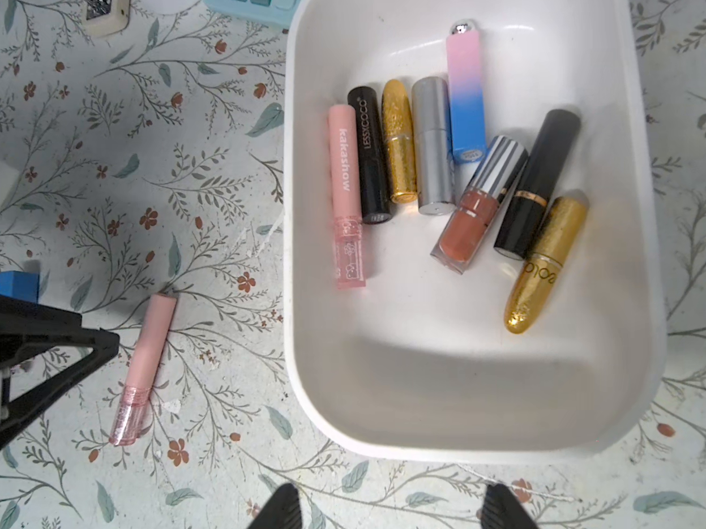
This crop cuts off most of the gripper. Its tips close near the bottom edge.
How far does the hand have to reach forward to get level with the lipstick at 558,130? Use millimeters. Format: JSON
=> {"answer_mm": 166}
Per the end effector's camera, does it need to go up or down to point at the lipstick at 558,130? Format: JSON
=> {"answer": "up"}
how far left or right do the fingers have to go to be in line with the lipstick at 558,130
Use millimeters. Format: JSON Count right as positive.
=> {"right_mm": 88}
